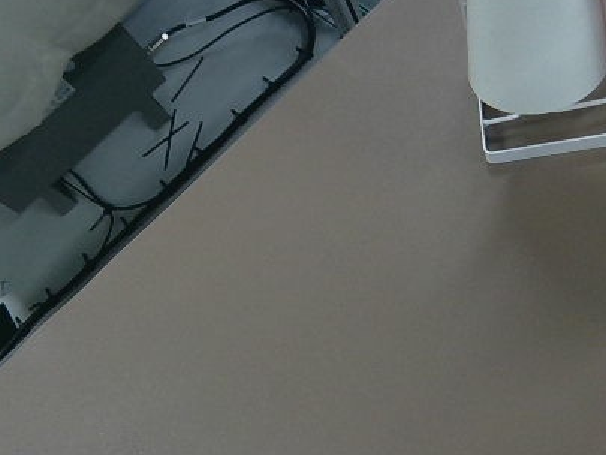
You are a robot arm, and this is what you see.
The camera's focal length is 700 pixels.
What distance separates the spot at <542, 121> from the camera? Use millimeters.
491 mm
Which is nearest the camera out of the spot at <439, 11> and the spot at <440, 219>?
the spot at <440, 219>
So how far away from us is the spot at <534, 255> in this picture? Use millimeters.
453 mm
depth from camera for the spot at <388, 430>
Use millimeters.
436 mm
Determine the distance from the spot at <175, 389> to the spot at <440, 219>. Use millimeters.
228 mm
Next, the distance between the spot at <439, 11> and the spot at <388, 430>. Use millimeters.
342 mm
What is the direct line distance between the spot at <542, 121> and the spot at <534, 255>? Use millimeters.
100 mm
